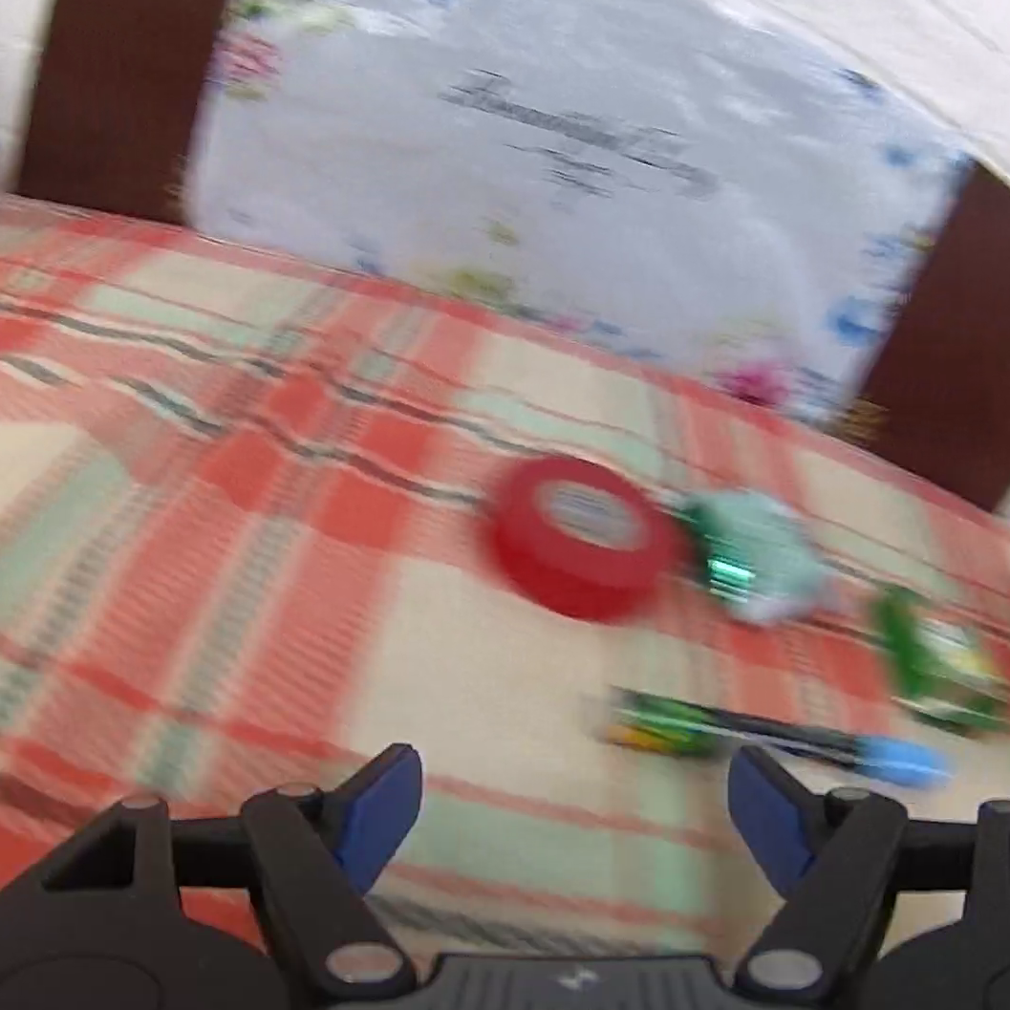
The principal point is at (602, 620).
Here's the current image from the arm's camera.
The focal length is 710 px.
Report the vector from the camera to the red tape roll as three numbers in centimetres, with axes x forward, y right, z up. (24.5, 0.0, 2.0)
